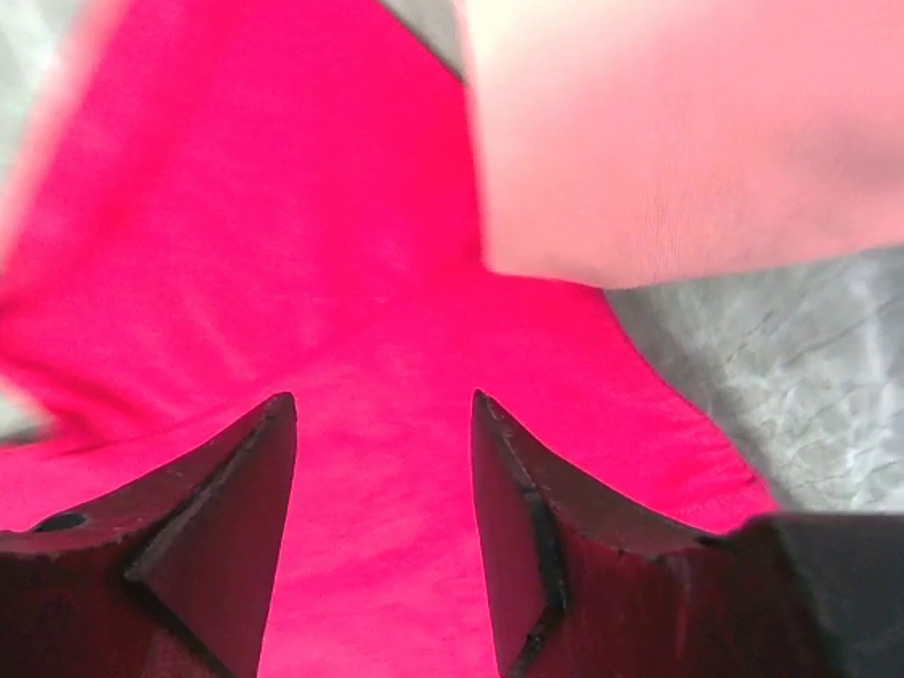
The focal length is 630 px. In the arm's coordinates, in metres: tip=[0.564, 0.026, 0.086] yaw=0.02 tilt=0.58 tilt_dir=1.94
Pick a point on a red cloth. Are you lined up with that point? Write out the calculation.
Red cloth: pixel (249, 224)
Spot straight below the gripper: (430, 330)
Error right in the image ≈ -0.058 m
Error up in the image ≈ 0.033 m
Image right, in the arm's axes = (cos(yaw), sin(yaw)) = (cos(0.02), sin(0.02)) = (1.000, 0.020)
Image up, in the arm's axes = (-sin(yaw), cos(yaw)) = (-0.020, 1.000)
Move = error right * image right + error up * image up = -0.058 * (1.000, 0.020) + 0.033 * (-0.020, 1.000) = (-0.059, 0.032) m
New position = tip + move = (0.564, 0.026) + (-0.059, 0.032) = (0.505, 0.058) m
Distance to move = sqrt((-0.059)^2 + 0.032^2) = 0.067 m
Lined up (within 0.02 m)? 0.067 >= 0.02, so no
